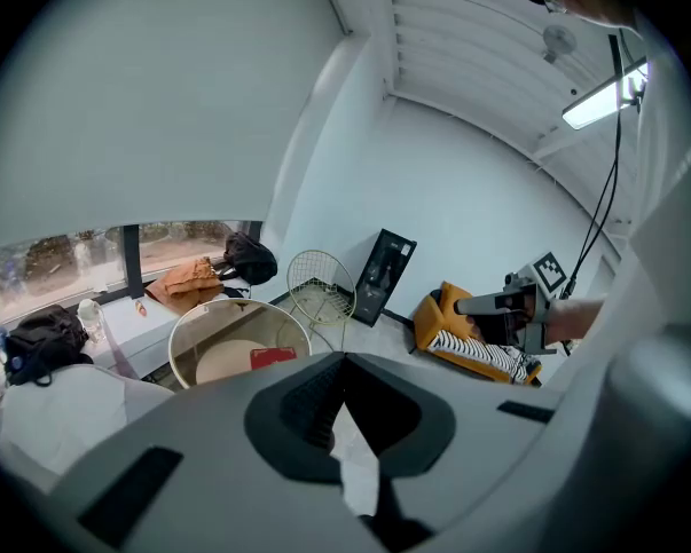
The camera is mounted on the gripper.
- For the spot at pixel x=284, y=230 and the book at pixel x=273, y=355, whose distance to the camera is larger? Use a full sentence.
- Between the spot at pixel x=284, y=230 and the book at pixel x=273, y=355, the object deeper in the scene is the spot at pixel x=284, y=230.
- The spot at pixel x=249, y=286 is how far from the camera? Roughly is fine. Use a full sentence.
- The spot at pixel x=249, y=286 has a depth from the camera of 1086 mm.
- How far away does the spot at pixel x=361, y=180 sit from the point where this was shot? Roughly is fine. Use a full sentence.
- From where the picture was taken, the spot at pixel x=361, y=180 is about 1972 mm away.
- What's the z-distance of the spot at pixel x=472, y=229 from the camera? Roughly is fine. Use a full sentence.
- The range from the camera to the spot at pixel x=472, y=229 is 1820 mm.
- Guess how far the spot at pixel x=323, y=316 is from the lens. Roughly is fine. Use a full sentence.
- From where the picture was taken, the spot at pixel x=323, y=316 is about 1759 mm away.
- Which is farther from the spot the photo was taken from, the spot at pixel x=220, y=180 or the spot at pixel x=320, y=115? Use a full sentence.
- In terms of distance to the camera, between the spot at pixel x=220, y=180 and the spot at pixel x=320, y=115 the larger belongs to the spot at pixel x=320, y=115.
